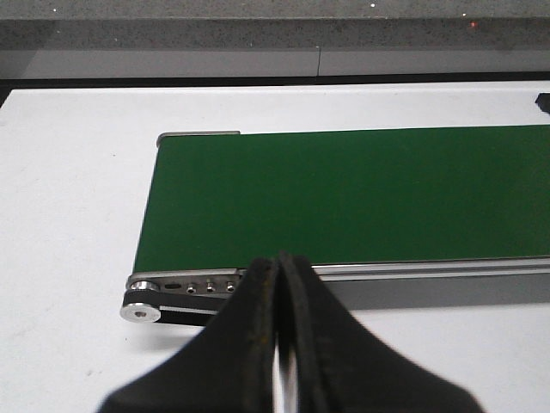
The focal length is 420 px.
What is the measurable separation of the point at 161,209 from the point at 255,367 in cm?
30.0

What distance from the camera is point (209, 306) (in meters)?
0.30

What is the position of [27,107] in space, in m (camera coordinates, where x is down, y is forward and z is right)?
(-0.104, 0.545, -0.316)

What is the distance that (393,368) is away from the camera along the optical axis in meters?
0.06

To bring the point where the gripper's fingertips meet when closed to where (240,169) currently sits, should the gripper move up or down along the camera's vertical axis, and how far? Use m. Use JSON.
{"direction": "up", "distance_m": 0.050}

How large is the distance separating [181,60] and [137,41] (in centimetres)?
5.7

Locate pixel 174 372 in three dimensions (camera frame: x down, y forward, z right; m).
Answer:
(0.026, 0.061, -0.014)

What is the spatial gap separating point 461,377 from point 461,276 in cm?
7.7

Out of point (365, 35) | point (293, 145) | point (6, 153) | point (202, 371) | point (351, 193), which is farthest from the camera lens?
point (365, 35)

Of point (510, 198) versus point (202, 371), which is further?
point (510, 198)

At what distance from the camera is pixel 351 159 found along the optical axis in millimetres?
389

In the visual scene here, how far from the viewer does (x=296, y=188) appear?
0.36 meters

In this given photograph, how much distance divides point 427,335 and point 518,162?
0.18 metres

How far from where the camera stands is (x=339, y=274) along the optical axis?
317mm

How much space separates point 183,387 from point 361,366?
0.083ft

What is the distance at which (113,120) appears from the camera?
528 millimetres

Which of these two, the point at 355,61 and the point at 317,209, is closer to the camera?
the point at 317,209

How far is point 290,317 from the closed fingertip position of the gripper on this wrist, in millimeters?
24

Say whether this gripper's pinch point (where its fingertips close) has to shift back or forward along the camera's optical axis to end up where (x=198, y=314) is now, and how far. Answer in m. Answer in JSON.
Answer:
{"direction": "forward", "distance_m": 0.193}

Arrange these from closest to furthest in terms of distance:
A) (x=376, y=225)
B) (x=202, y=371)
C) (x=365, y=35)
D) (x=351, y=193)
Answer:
(x=202, y=371) < (x=376, y=225) < (x=351, y=193) < (x=365, y=35)

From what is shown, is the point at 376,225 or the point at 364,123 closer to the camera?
the point at 376,225

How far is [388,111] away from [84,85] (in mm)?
404

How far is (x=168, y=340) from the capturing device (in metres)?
0.34

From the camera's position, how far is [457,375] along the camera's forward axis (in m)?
0.33

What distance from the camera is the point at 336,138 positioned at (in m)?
0.41

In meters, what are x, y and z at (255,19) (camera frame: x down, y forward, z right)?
(-0.203, 0.510, -0.024)

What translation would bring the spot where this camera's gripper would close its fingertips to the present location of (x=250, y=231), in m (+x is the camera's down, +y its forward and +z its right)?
(0.001, 0.217, -0.019)
